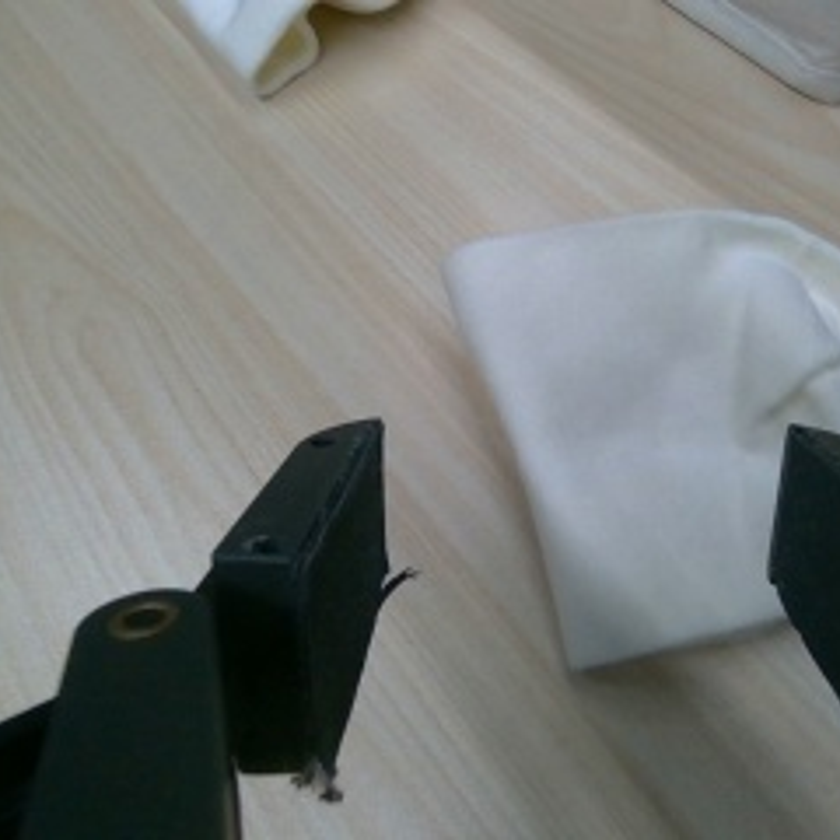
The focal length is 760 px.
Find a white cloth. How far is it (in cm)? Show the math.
Pixel: (680, 330)
Opposite edges: (650, 219), (778, 615)
Size in pixels = √((778 − 650)² + (615 − 219)²) = 416 px
Actual size ≈ 8.1 cm
Depth = focal length × actual size / size in pixels = 760 × 8.1 / 416 = 14.8 cm
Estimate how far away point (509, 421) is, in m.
0.149
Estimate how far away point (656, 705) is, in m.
0.139
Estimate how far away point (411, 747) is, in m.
0.141
